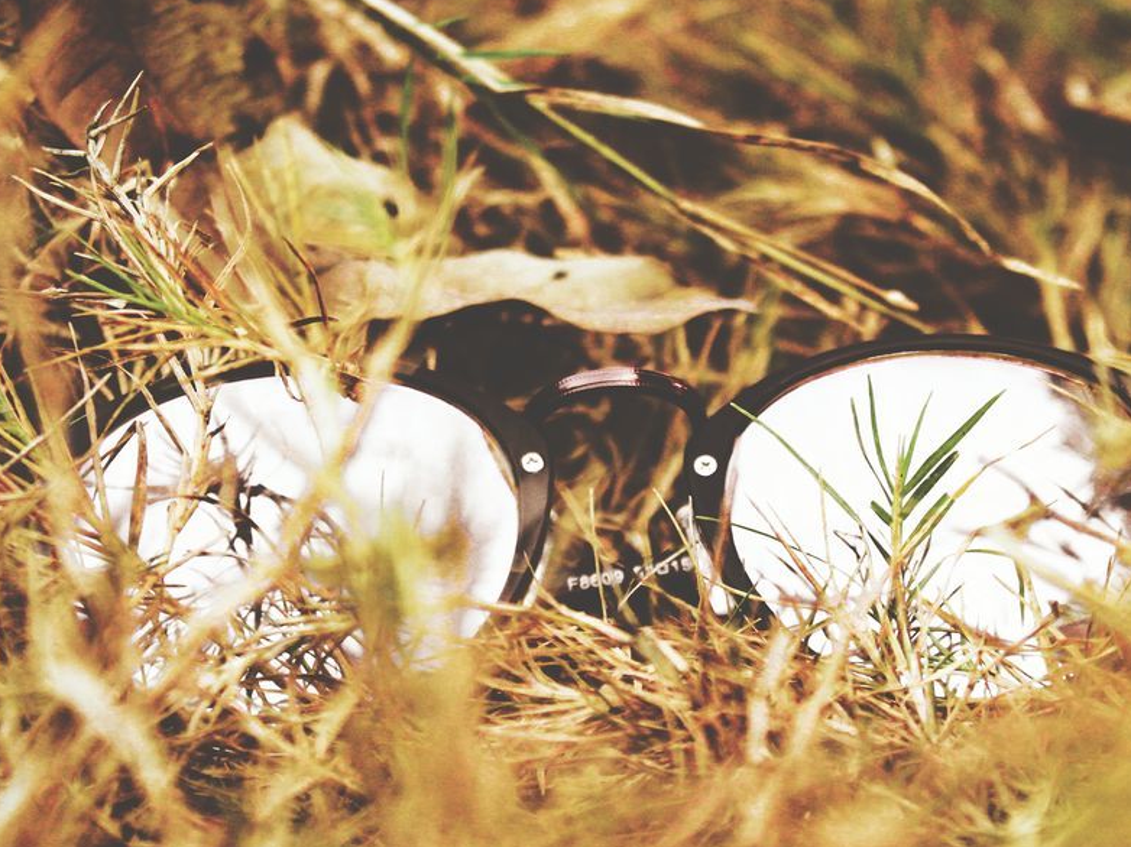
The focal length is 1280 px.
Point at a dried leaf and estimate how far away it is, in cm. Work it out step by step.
Position in the image: (530, 284)
Endpoints: (321, 284), (751, 307)
Span in the image = sqrt((751 - 321)^2 + (307 - 284)^2) = 431 px
Physical span ≈ 5.5 cm
Distance from the camera = focal length * physical span / span in the image = 1280 * 5.5 / 431 = 16.3 cm
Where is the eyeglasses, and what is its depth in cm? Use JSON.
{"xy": [757, 521], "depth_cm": 16.0}
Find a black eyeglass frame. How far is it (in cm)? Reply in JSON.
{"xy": [702, 445], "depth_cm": 16.0}
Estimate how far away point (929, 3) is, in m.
0.213
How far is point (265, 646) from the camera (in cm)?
13.3
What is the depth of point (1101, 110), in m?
0.203
